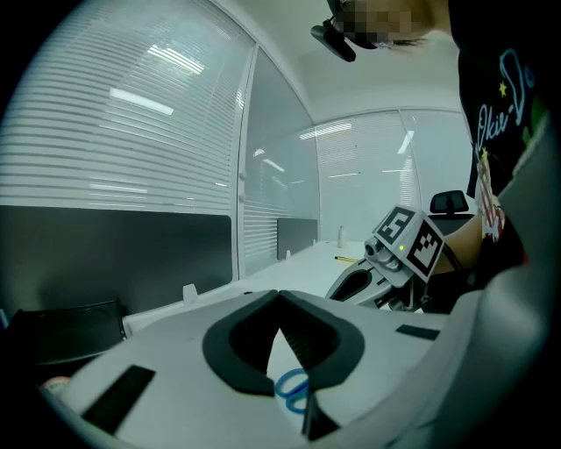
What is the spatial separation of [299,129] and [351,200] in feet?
3.117

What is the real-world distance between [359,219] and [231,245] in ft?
4.630

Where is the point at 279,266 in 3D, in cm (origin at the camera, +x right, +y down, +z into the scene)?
(0.7, 22.5, 66.2)

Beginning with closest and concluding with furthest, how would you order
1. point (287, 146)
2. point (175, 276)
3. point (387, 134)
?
1. point (175, 276)
2. point (287, 146)
3. point (387, 134)

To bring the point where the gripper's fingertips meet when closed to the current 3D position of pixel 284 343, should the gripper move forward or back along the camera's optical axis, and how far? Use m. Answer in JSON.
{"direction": "forward", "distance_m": 0.088}

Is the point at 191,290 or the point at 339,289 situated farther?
the point at 191,290

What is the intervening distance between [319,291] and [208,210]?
455 mm

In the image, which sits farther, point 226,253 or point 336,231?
point 336,231

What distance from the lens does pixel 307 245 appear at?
108.8cm

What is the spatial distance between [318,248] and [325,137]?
1466mm

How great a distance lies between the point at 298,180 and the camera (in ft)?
3.326

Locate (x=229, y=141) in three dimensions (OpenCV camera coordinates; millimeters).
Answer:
(-194, -324, 462)

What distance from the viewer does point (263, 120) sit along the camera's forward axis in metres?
0.636

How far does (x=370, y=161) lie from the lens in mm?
1271

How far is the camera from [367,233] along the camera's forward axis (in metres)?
1.303

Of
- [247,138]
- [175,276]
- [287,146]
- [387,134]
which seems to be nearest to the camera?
[175,276]

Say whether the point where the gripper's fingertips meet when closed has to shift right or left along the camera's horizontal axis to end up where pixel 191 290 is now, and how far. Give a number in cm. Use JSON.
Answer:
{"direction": "left", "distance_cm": 24.5}

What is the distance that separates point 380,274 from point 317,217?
135.7 cm

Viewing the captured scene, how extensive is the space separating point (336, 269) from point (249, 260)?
0.410m

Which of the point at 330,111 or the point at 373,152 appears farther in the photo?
the point at 330,111

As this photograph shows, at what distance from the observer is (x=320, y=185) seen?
62.36 inches

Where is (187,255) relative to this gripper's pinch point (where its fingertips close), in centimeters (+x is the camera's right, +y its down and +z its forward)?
(-24.8, 3.5, 19.5)

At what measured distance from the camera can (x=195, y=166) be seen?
0.358 metres

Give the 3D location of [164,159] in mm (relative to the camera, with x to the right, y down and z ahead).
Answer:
(-313, -175, 277)

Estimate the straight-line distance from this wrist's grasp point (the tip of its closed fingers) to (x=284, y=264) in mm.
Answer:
611

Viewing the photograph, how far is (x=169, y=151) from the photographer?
0.938ft

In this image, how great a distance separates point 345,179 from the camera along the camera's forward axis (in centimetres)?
142.8
